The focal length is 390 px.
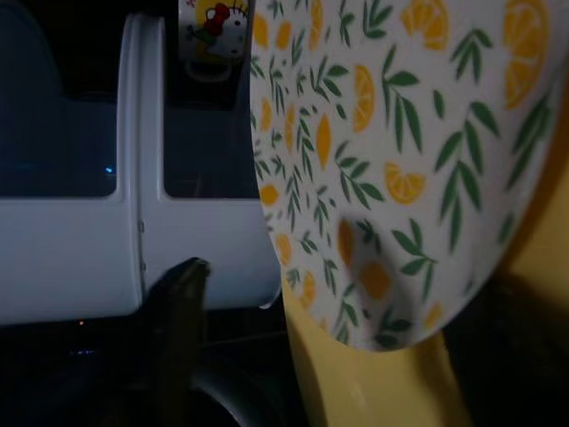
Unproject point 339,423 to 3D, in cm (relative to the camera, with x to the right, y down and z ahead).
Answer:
(2.4, 9.0, 16.4)

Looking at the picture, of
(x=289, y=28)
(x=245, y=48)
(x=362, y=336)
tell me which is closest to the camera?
(x=362, y=336)

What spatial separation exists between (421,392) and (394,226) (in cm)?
5.1

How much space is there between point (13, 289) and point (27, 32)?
19.4 cm

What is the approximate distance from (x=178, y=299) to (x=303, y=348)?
0.133m

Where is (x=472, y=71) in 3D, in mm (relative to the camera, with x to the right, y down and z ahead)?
(40, -31, 83)

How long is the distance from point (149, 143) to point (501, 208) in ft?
0.622

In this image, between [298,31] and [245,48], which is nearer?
[298,31]

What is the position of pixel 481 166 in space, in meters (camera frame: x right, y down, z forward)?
(0.042, -0.010, 0.081)

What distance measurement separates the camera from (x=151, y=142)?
0.220m

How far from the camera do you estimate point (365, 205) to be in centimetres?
12.9

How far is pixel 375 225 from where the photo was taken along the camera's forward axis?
0.404ft

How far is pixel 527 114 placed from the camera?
0.236ft

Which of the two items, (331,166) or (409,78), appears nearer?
(409,78)

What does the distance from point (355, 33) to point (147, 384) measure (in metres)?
0.122

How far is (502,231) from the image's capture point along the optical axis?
77 mm

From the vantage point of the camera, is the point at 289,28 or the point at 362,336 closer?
the point at 362,336

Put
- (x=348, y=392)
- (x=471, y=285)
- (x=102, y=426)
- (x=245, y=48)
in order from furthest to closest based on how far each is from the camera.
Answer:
(x=245, y=48)
(x=348, y=392)
(x=471, y=285)
(x=102, y=426)

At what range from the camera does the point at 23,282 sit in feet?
0.732

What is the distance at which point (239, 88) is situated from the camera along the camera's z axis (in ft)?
1.321

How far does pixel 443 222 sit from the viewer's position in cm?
9.2

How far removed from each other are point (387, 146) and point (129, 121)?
0.523 ft

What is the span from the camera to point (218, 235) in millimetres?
237
